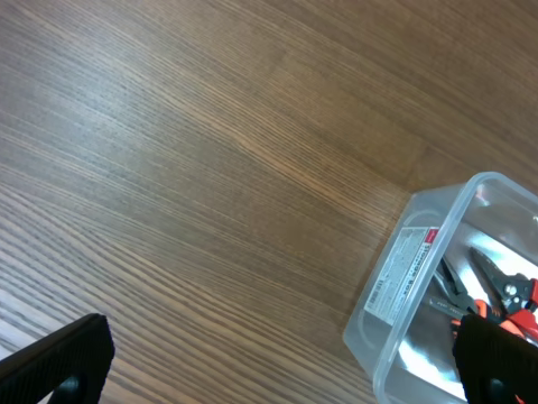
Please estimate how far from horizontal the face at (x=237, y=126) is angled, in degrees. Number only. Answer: 0
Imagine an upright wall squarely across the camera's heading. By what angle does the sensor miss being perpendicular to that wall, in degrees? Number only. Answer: 9
